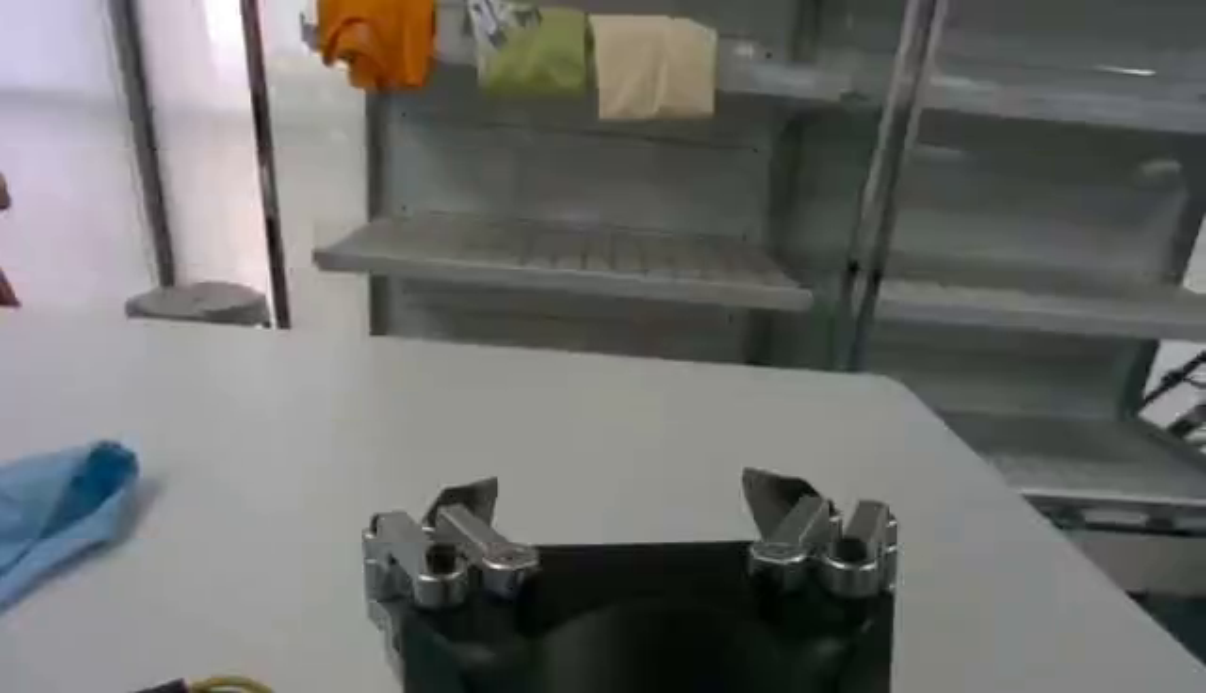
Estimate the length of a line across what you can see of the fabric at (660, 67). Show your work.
Physical size ≈ 19.0 cm
Edge pixels: (596, 67), (715, 67)
Size in pixels = 715 - 596 = 119 px
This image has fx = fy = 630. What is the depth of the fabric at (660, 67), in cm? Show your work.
Depth = focal length × physical size / size in pixels = 630 × 19.0 / 119 = 100.6 cm
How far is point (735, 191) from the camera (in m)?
1.411
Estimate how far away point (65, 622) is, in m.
0.269
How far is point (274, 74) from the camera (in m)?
1.530
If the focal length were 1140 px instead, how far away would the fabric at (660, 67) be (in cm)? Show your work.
Depth = focal length × physical size / size in pixels = 1140 × 19.0 / 119 = 182.0 cm
